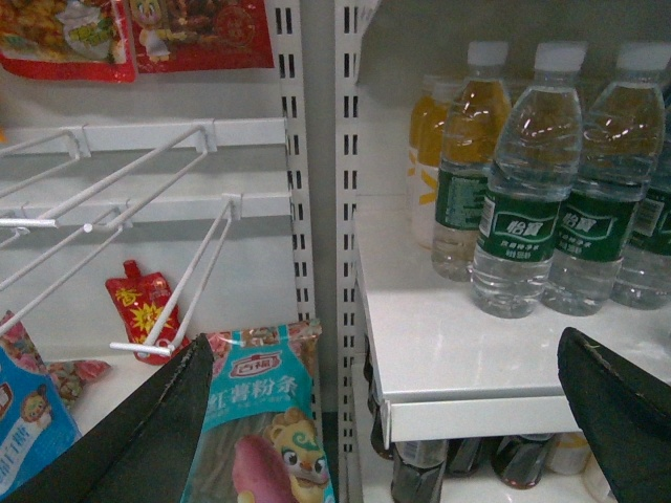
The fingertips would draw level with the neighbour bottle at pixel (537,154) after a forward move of 24 cm.
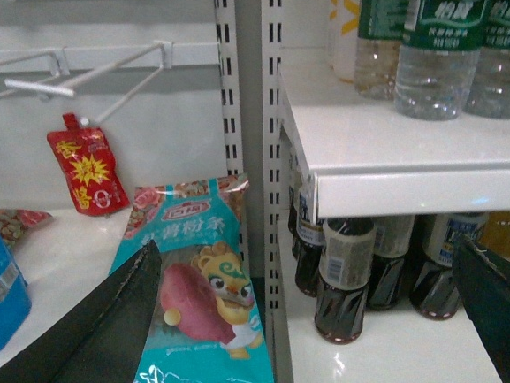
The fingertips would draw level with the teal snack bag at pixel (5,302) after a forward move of 20 cm.
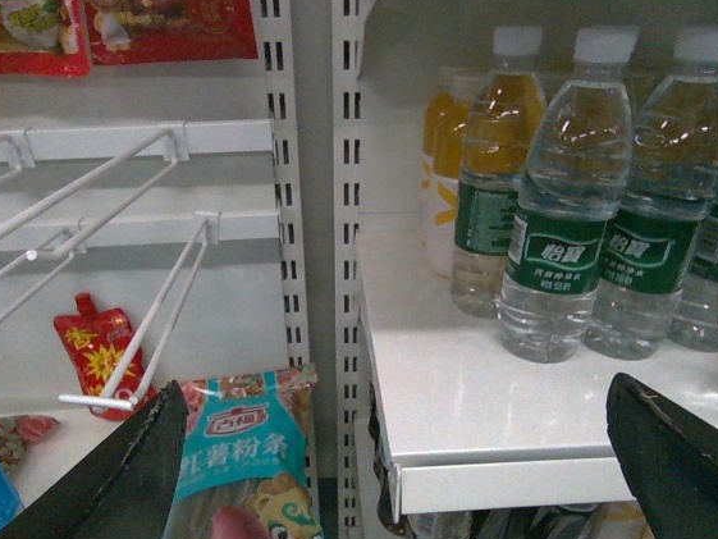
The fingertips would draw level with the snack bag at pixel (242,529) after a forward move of 23 cm.
